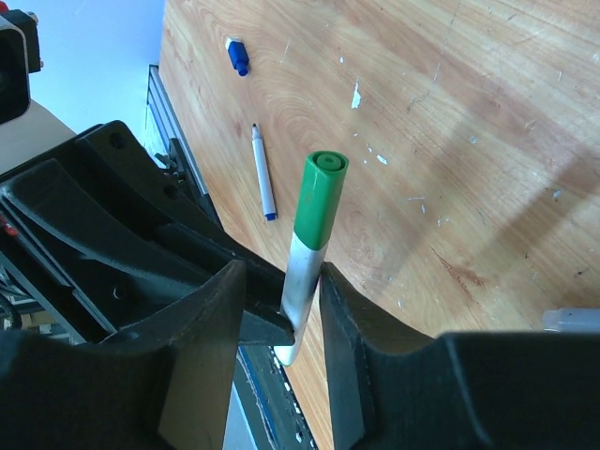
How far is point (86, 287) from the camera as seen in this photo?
0.153 meters

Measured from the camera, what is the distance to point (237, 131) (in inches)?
14.28

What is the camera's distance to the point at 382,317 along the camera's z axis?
90 mm

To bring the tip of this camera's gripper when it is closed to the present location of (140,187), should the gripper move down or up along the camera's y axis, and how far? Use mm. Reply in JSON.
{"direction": "up", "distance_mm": 35}

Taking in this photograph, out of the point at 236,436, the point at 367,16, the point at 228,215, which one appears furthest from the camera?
the point at 236,436

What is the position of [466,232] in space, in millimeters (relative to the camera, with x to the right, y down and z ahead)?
(75, 4, 161)

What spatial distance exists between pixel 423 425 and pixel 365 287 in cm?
18.6

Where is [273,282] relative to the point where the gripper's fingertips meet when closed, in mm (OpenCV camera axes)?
(-4, 7, 10)

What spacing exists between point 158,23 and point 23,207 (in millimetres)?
609

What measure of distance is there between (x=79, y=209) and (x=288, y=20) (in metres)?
0.208

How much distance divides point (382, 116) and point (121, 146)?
0.434 ft

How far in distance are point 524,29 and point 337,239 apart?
14.7 centimetres

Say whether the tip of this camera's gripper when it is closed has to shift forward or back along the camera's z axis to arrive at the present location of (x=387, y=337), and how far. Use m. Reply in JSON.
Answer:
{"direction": "back", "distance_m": 0.075}

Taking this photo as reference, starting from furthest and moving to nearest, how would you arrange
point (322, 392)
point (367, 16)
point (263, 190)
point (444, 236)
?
point (263, 190) → point (322, 392) → point (367, 16) → point (444, 236)

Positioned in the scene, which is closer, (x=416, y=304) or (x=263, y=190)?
(x=416, y=304)

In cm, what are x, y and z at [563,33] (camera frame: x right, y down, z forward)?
(9.1, -6.5, 12.3)

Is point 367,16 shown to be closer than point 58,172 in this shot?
No

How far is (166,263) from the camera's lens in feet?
0.486

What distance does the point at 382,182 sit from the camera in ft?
0.664

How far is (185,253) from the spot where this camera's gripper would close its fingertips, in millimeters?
46

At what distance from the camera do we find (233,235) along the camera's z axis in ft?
1.294

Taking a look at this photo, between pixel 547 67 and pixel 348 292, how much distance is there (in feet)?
0.354

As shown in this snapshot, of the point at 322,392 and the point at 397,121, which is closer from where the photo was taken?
the point at 397,121

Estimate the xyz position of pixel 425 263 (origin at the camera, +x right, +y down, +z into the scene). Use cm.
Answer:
(6.4, 2.1, 18.2)

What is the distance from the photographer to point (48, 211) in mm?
134

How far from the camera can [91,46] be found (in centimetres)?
60.4

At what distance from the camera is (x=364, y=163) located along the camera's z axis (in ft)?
0.698
